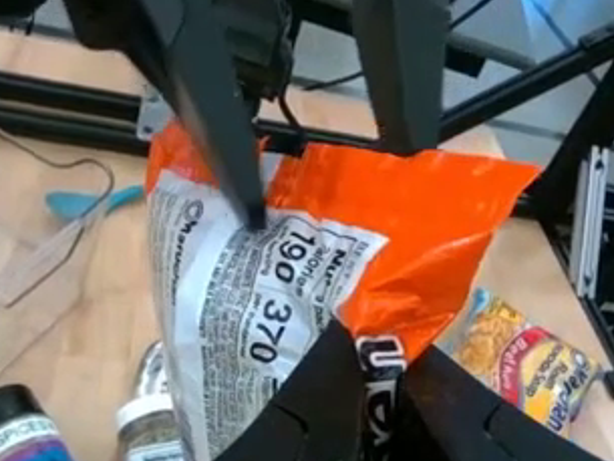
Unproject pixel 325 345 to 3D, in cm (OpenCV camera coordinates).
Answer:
(0.3, 1.6, 9.4)

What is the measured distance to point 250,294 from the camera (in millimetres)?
124

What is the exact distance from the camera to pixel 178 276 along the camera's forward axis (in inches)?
5.49

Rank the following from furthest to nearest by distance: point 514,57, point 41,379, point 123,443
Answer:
point 514,57, point 41,379, point 123,443

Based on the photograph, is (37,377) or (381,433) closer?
(381,433)

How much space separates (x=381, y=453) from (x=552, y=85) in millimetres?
584

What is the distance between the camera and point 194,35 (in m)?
0.12

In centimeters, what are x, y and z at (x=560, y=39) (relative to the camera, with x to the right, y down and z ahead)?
(127.3, -96.2, 327.9)

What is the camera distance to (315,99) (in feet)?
2.52

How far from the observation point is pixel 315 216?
121 mm

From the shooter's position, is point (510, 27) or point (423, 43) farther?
point (510, 27)

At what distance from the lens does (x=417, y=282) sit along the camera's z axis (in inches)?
3.95

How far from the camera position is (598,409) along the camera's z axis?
0.54 metres

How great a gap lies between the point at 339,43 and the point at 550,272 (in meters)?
0.43

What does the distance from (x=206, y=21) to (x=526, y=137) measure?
2604mm

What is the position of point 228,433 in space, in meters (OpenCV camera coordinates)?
(-0.016, 0.041, 0.130)

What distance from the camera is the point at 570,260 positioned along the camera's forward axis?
2.193 feet

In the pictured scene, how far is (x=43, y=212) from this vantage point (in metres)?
0.53

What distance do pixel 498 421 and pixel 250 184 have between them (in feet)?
0.22

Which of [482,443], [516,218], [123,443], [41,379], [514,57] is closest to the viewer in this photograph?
[482,443]

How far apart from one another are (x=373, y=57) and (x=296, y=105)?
24.30 inches

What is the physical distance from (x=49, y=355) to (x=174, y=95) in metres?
0.36

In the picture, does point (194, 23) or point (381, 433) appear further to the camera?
point (194, 23)
